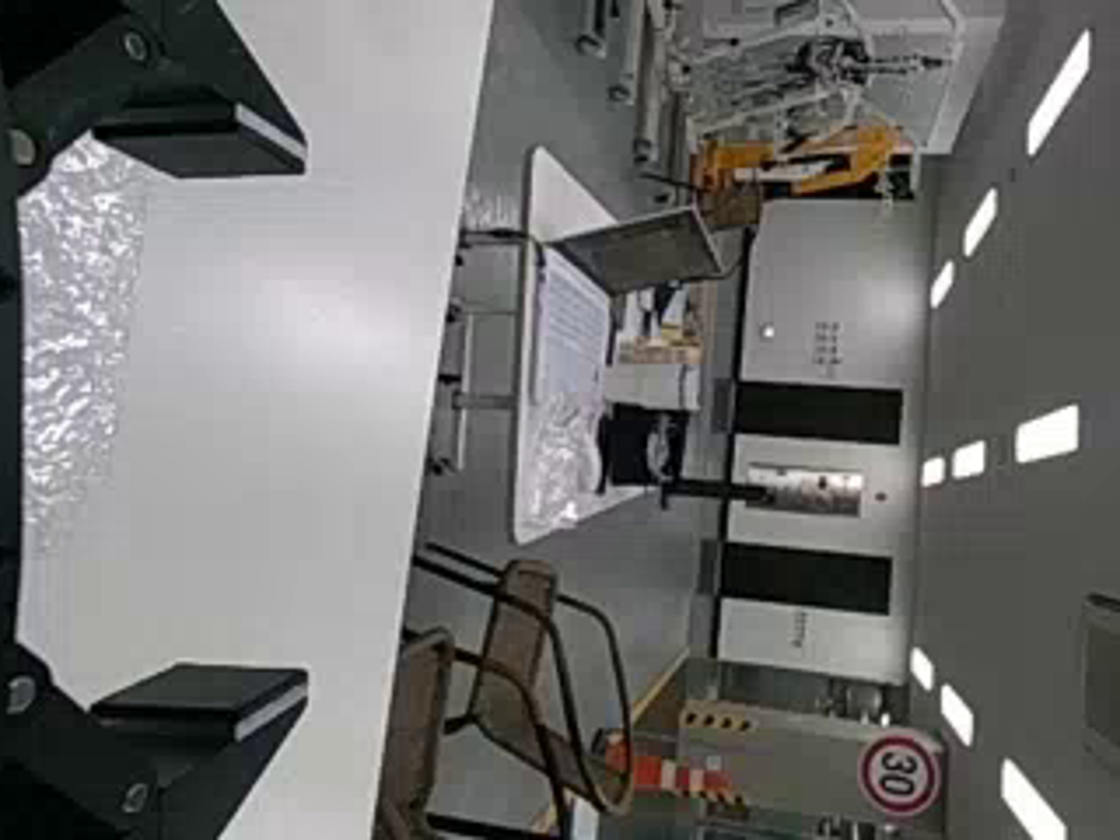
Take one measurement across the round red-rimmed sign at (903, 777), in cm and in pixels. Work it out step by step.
Physical size: about 44.0 cm
Opposite edges: (862, 777), (939, 777)
Apparent size = 939 - 862 = 77 px
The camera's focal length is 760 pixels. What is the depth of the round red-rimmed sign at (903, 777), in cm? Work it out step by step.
Depth = focal length * physical size / apparent size = 760 * 44.0 / 77 = 434.3 cm
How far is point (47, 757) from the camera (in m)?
0.112
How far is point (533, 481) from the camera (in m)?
1.163
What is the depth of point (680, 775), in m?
4.481
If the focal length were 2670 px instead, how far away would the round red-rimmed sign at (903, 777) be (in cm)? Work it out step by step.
Depth = focal length * physical size / apparent size = 2670 * 44.0 / 77 = 1525.7 cm
